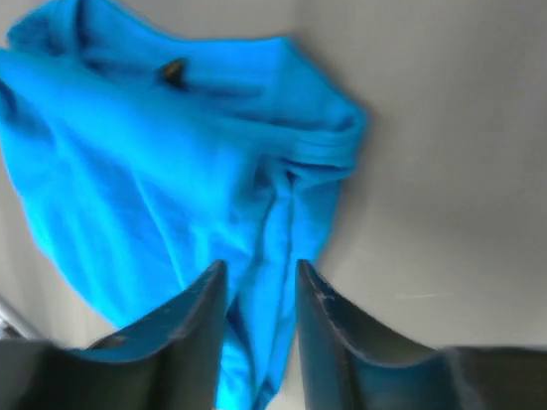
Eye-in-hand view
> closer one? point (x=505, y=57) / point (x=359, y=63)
point (x=505, y=57)
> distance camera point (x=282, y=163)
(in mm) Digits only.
164
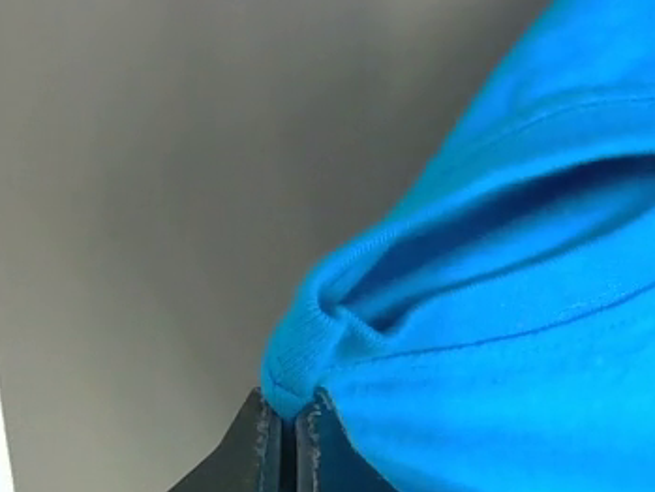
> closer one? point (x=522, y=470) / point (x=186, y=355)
point (x=522, y=470)
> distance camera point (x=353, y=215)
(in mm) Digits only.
237
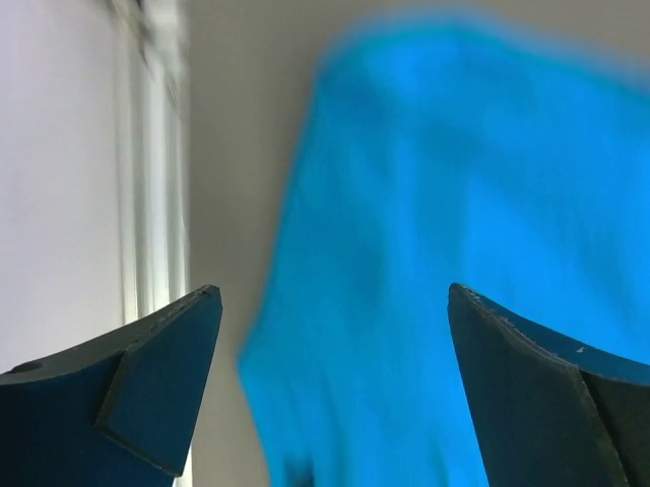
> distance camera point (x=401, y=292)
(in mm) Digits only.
207
